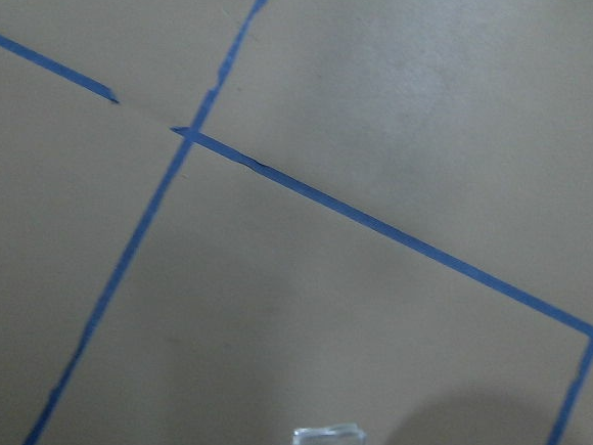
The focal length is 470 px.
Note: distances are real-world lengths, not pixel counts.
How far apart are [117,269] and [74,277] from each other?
0.126ft

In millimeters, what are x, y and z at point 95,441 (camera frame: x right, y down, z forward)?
(-173, 188, 400)

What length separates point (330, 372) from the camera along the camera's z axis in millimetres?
411

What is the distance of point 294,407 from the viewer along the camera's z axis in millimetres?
407

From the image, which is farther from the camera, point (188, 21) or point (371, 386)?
point (188, 21)

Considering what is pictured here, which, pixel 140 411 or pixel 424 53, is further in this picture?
pixel 424 53

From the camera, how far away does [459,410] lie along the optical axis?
1.345 feet

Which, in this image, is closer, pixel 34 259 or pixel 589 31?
pixel 34 259

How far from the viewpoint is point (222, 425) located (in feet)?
1.326

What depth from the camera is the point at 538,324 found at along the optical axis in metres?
0.419

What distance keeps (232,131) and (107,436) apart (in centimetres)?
28.8

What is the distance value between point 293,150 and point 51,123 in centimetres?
22.3

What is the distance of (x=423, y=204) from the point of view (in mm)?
428

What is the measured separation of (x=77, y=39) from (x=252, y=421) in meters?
0.382

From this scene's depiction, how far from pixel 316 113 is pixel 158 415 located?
0.302 meters

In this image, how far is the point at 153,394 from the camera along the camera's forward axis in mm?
406

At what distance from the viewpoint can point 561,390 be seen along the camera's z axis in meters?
0.413

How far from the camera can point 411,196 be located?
1.407ft

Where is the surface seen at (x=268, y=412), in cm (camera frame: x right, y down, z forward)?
(-2.4, 16.5, 40.6)

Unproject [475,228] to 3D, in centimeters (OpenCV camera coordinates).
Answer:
(16.1, 0.6, 42.7)

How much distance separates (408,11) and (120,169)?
0.998ft
